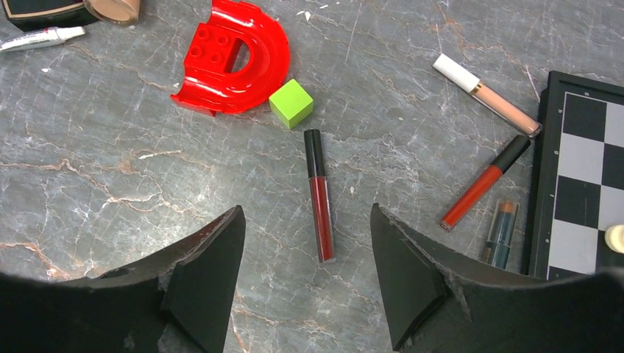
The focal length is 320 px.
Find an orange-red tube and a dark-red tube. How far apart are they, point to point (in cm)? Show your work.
Orange-red tube: pixel (484, 182), depth ≈ 25.3 cm
Dark-red tube: pixel (318, 195), depth ≈ 24.4 cm
Gap in the image plane ≈ 13.3 cm
Depth gap = 25.3 - 24.4 = 0.9 cm
Total distance = sqrt(gap in the image plane^2 + depth gap^2) = sqrt(13.3^2 + 0.9^2) = 13.3 cm
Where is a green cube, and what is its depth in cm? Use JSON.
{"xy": [291, 103], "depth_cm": 24.0}
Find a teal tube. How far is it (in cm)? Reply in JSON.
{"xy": [502, 232], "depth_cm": 24.7}
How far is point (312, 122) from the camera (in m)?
0.26
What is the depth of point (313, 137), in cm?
25.1
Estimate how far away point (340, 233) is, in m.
0.25
